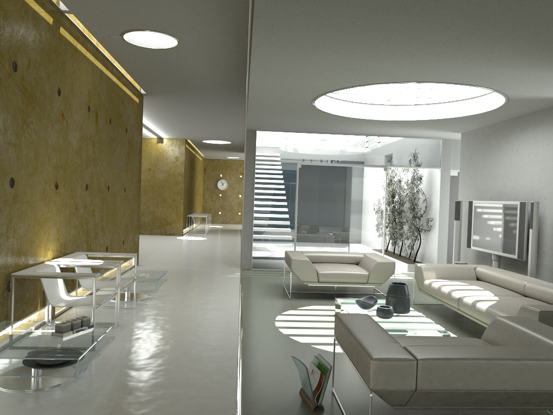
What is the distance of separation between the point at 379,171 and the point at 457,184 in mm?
1731

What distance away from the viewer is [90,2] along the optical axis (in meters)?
4.84

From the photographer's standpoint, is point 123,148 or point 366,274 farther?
point 123,148

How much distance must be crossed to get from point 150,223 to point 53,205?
11.3 meters

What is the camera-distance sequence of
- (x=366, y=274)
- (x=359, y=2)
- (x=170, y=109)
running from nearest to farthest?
(x=359, y=2), (x=366, y=274), (x=170, y=109)

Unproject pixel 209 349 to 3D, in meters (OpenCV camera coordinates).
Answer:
(-0.61, 1.29, 4.37)

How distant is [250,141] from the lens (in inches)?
365

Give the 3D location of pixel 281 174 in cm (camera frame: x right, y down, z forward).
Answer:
(9, -65, 934)

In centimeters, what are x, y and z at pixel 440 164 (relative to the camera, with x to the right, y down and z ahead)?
(327, -86, 956)

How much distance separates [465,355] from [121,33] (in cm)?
513

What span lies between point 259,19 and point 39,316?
12.0 feet

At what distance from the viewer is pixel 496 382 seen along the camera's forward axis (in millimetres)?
2557

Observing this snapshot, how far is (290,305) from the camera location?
6.27 m

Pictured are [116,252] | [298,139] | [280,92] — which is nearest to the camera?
[280,92]

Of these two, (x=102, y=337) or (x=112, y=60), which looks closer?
(x=102, y=337)

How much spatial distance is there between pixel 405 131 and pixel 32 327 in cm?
696

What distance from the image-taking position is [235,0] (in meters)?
4.64

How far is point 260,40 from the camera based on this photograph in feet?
13.0

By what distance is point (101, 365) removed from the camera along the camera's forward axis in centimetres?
387

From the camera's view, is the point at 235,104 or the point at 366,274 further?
the point at 235,104

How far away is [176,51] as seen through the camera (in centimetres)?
638

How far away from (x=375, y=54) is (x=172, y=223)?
42.5 ft

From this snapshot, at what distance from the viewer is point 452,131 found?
8.50 meters
